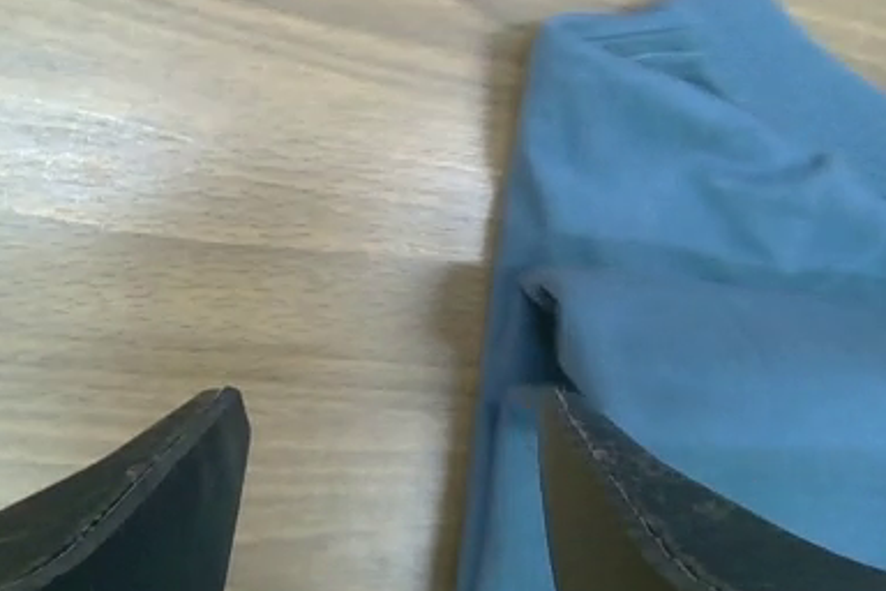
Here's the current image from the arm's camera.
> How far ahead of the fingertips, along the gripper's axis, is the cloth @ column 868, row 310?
around 7.1 centimetres
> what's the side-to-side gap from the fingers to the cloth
right: 12.6 centimetres
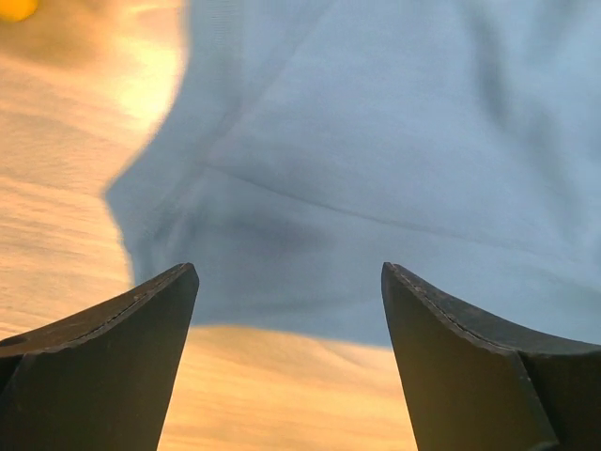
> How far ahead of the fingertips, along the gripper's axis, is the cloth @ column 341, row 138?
around 8.2 centimetres
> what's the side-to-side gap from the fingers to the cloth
right: 2.7 centimetres
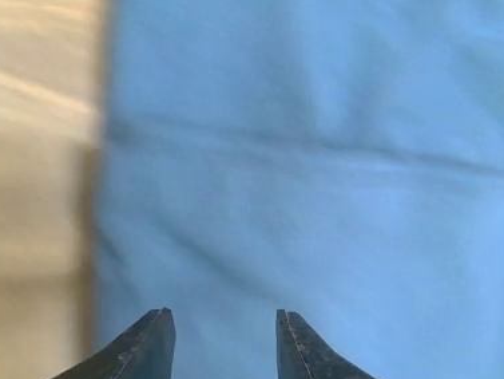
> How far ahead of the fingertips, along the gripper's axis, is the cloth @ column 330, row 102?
around 11.6 centimetres
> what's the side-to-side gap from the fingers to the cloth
right: 4.4 centimetres
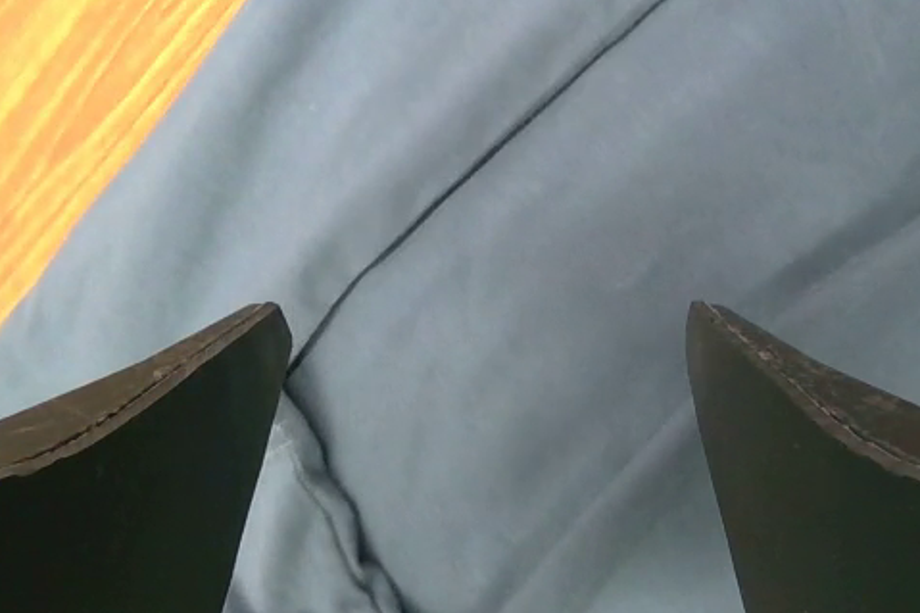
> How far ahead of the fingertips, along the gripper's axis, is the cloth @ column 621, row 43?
around 8.3 centimetres
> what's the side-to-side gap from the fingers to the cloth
right: 3.4 centimetres
